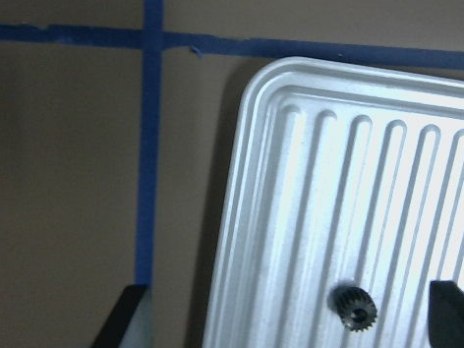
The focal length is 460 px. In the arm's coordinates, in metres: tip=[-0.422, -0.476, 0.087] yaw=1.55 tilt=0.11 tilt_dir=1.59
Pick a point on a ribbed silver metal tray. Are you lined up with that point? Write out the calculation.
Ribbed silver metal tray: pixel (378, 177)
Where the gripper would land: (256, 213)
Gap right in the image ~ 0.070 m
Gap up in the image ~ 0.017 m
Image right, in the arm's axes = (cos(yaw), sin(yaw)) = (cos(1.55), sin(1.55)) = (0.021, 1.000)
Image up, in the arm's axes = (-sin(yaw), cos(yaw)) = (-1.000, 0.021)
Move = gap right * image right + gap up * image up = 0.070 * (0.021, 1.000) + 0.017 * (-1.000, 0.021) = (-0.016, 0.070) m
Target = tip + move = (-0.422, -0.476) + (-0.016, 0.070) = (-0.438, -0.406) m
Distance to move = sqrt((-0.016)**2 + 0.070**2) = 0.072 m
Lined up (within 0.02 m)? 0.072 >= 0.02, so no
